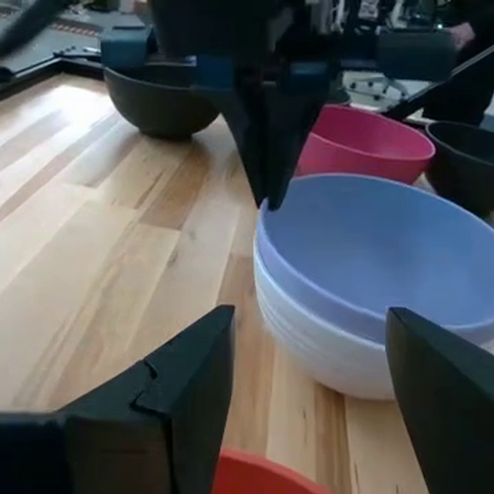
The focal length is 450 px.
Question for the scene: gripper goes 90 centimetres ahead in its facing direction — is the black bowl at pixel [487, 172] still beyond it? (Y/N)
N
Which way must you shift to be aligned with the white bowl at pixel [340, 358]: left or right?
right
How much does the wrist need to advance for the fingertips to be even with the white bowl at pixel [340, 358] in cm? Just the number.
8.9
Should the end effector go left or right so it's aligned with the black bowl at pixel [487, 172]?
right
